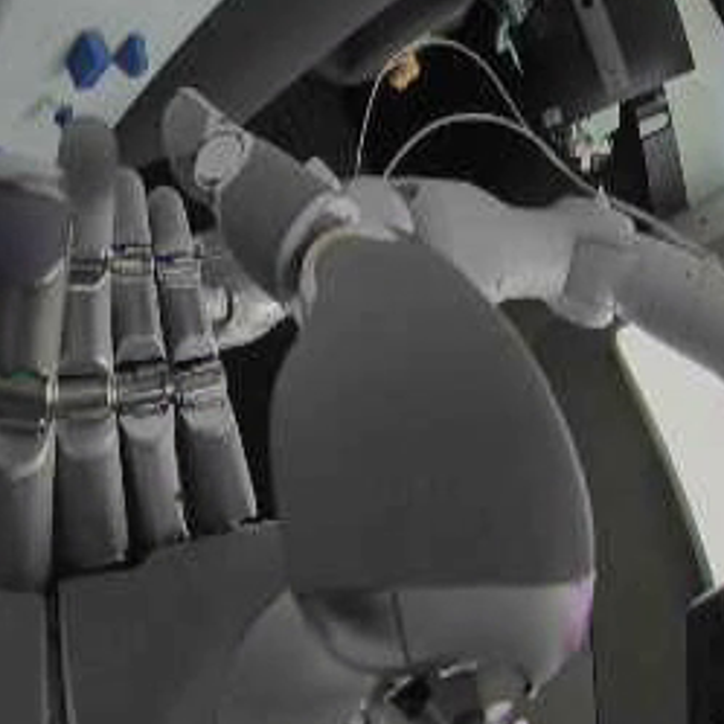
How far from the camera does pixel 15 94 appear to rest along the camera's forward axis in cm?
12.3

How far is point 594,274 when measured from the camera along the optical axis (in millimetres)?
396

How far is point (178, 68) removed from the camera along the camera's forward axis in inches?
10.63

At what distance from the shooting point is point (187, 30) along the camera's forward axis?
212 mm

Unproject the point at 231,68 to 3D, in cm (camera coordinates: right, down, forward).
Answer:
(-13.4, -26.1, 36.3)

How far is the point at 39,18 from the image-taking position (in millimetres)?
97

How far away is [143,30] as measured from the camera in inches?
6.68

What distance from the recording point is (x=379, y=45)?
1166 millimetres

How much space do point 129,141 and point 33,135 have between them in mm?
184

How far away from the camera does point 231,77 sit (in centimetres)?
39.0

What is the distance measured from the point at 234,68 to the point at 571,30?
3.226ft

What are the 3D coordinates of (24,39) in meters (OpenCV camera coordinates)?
(-0.140, -0.112, 0.099)

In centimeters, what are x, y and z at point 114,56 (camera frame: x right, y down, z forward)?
(-13.5, -14.1, 16.2)

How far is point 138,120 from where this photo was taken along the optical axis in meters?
0.305
